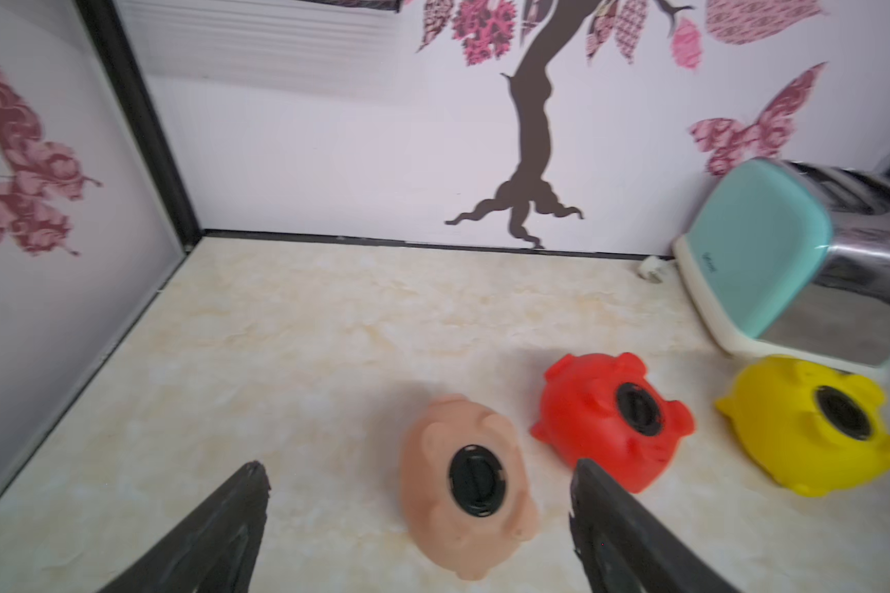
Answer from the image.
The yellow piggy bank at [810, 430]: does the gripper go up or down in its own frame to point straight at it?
down
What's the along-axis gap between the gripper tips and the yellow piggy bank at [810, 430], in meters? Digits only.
0.16
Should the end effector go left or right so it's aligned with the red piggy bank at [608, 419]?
right
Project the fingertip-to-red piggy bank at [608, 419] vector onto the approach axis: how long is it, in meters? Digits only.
0.15
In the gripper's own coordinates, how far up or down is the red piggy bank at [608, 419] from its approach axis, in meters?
down by 0.14
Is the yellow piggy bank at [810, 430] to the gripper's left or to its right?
right
